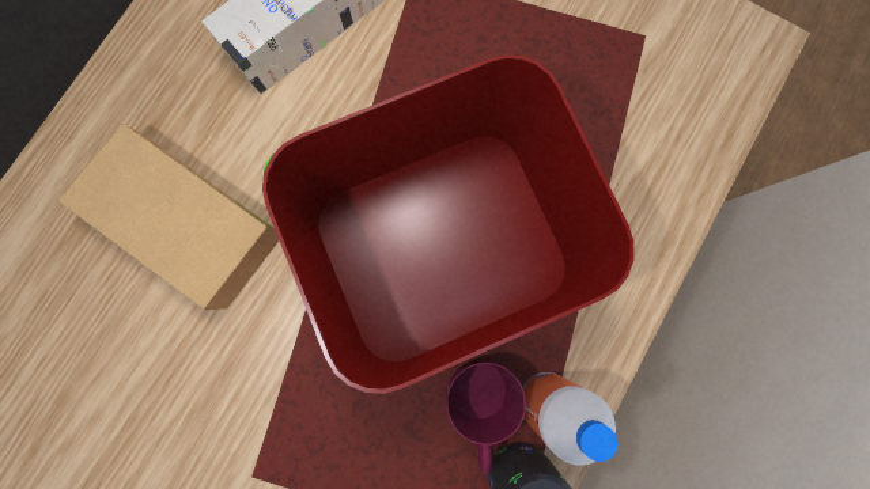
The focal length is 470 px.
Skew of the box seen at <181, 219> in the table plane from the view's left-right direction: 35 degrees
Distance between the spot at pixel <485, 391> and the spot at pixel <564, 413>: 14 cm
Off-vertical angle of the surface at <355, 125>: 0 degrees
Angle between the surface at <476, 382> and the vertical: 90 degrees
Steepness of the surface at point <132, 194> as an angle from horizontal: 0 degrees
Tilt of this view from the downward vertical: 8 degrees
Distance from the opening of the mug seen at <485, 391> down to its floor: 7 cm
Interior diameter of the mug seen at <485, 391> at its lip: 8 cm
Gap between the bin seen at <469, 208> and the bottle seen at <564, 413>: 7 cm
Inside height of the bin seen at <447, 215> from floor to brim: 19 cm
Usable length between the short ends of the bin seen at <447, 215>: 26 cm
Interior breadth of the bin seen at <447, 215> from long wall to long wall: 22 cm
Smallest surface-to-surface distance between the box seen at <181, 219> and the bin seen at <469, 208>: 4 cm
